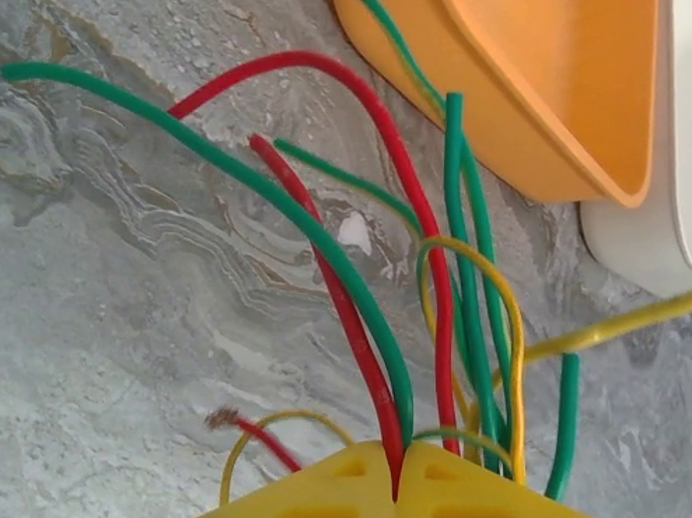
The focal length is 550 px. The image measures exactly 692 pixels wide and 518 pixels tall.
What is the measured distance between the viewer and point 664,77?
0.381m

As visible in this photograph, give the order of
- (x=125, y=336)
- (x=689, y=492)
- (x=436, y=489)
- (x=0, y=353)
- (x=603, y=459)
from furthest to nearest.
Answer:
(x=689, y=492) > (x=603, y=459) > (x=125, y=336) > (x=0, y=353) > (x=436, y=489)

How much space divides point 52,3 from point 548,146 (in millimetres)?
214

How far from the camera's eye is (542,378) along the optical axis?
1.204ft

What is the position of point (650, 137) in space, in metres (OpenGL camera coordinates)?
(0.199, 0.079, -0.345)

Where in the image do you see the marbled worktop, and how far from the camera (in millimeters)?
(101, 354), 175 millimeters

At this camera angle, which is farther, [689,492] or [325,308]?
[689,492]

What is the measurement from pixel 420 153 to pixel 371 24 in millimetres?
77

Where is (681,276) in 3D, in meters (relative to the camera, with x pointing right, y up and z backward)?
(0.266, -0.014, -0.416)

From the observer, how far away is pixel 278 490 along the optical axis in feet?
0.242

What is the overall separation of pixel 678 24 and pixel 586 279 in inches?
15.42

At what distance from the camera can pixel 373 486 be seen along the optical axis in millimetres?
74

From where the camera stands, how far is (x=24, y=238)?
16.4 cm

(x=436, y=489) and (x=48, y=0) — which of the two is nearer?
(x=436, y=489)

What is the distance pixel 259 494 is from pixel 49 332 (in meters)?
0.120

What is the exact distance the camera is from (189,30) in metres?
0.206

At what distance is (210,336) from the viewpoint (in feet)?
0.660

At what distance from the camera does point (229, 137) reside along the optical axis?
21.4cm
